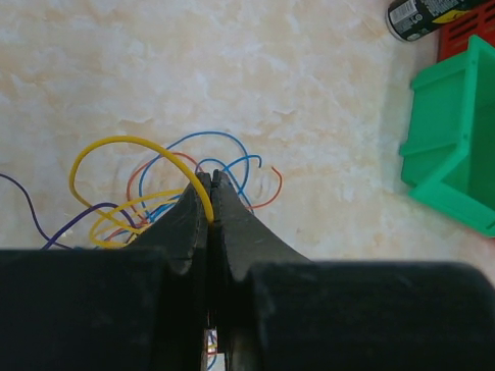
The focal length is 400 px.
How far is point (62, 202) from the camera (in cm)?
30.1
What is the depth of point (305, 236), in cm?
37.2
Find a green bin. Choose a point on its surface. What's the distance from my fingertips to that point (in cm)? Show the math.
Where the fingertips would meet: pixel (211, 182), depth ≈ 14.9 cm
Green bin: pixel (465, 151), depth ≈ 37.0 cm
Forward = object depth − fingertip depth = 37.0 − 14.9 = 22.1 cm
Right of the fingertips ≈ 23.9 cm
Down from the fingertips ≈ 0.0 cm
Straight-line distance = √(forward² + right² + down²) = √(22.1² + 23.9² + 0.0²) = 32.6 cm
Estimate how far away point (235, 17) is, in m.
0.41
